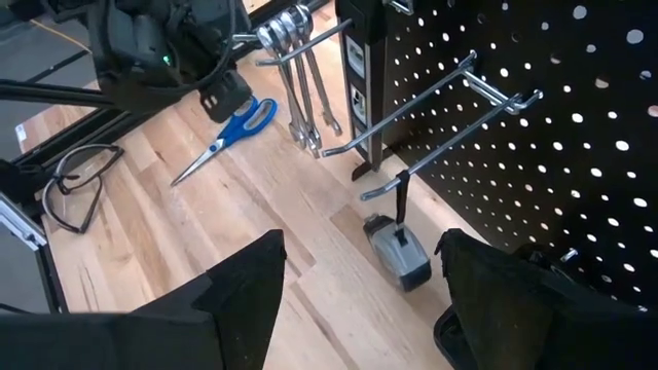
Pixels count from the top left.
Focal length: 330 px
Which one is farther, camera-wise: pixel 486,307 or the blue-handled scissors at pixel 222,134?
blue-handled scissors at pixel 222,134
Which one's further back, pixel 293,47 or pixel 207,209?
pixel 207,209
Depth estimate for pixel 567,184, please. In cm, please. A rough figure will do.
22
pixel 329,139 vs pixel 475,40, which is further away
pixel 329,139
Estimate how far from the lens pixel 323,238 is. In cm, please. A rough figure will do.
41
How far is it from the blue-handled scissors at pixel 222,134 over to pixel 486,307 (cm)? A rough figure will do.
49
